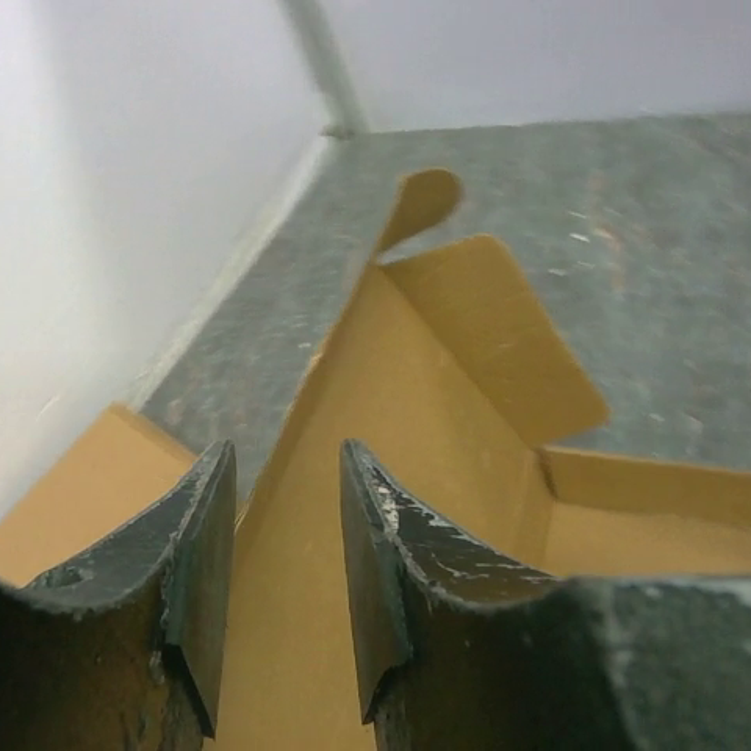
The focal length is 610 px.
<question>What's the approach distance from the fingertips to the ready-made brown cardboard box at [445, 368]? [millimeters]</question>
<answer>142</answer>
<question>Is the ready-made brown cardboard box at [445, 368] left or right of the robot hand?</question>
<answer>right</answer>
